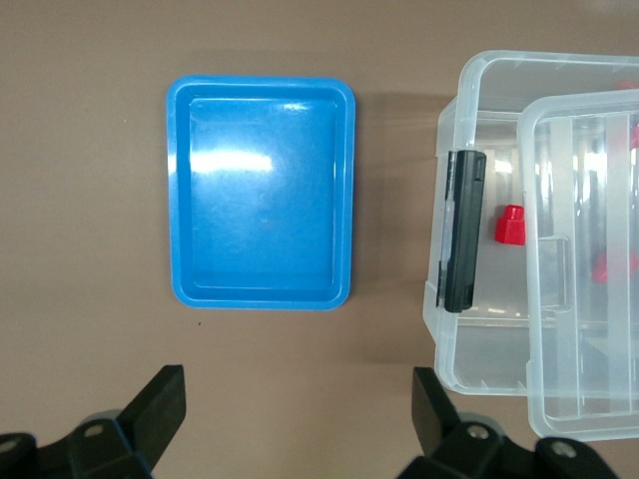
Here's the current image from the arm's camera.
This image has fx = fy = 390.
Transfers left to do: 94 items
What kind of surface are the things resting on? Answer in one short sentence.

They are resting on a plain, flat, brownish surface.

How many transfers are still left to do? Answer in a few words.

94 items

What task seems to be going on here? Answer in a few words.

Possibly moving small items between containers

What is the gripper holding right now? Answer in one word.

Nothing

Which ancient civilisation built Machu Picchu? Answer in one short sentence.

Machu Picchu was built by the Inca.

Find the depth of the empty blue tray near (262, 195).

About 58.3 centimetres.

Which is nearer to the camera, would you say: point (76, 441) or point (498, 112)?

Point (76, 441).

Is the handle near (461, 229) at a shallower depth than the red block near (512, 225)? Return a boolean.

True

